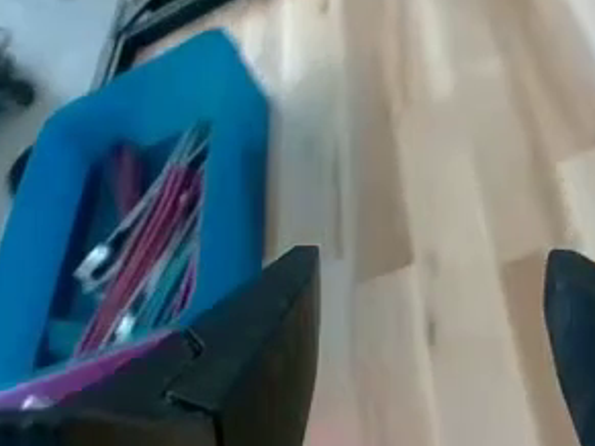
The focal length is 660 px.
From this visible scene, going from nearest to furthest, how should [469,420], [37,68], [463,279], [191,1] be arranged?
1. [469,420]
2. [463,279]
3. [191,1]
4. [37,68]

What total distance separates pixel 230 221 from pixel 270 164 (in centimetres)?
9.0

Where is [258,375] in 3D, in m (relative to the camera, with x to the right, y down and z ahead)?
(-0.004, 0.016, 0.071)

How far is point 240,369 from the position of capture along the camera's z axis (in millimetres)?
68

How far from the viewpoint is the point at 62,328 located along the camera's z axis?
1.558ft

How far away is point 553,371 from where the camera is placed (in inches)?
11.37

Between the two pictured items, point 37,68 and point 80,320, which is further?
point 37,68

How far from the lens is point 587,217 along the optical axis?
31.7cm

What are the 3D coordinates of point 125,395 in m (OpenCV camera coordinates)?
(-0.015, 0.016, 0.064)

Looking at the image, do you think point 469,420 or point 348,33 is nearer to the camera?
point 469,420

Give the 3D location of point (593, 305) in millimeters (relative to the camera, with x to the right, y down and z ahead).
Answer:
(39, 11, 83)

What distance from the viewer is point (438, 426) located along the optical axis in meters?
0.307

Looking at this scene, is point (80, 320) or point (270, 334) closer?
point (270, 334)

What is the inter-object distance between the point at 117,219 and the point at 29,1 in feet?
12.377

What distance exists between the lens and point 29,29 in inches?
141.68

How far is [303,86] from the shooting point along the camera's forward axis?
0.517 m

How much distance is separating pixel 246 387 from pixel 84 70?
123.81 inches

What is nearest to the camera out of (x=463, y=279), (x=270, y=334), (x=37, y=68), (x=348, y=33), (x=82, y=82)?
(x=270, y=334)

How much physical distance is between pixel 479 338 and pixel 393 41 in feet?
0.829

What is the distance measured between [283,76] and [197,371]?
490mm

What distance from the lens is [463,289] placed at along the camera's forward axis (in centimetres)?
33.8

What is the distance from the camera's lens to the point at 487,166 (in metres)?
0.370

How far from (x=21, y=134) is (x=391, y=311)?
2.934m
